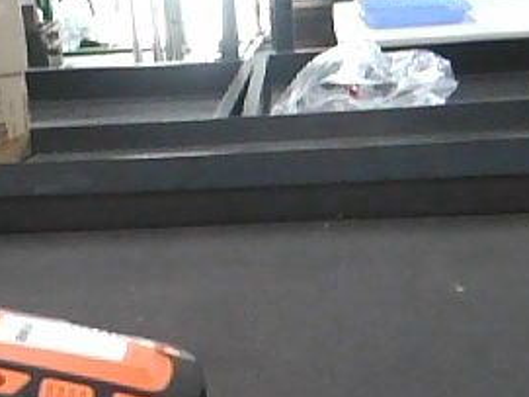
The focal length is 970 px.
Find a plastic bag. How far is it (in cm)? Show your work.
Pixel: (358, 75)
Edges: (293, 80), (449, 70)
Size in pixels = √((449 − 293)² + (80 − 70)²) = 156 px
Physical size ≈ 27.4 cm
Distance from the camera = focal length × physical size ÷ size in pixels = 970 × 27.4 ÷ 156 = 170.4 cm
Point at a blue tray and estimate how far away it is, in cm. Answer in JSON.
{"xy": [410, 10], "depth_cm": 231.5}
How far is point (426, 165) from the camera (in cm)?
96.5
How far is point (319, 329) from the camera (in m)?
0.776
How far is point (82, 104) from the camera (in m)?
1.918
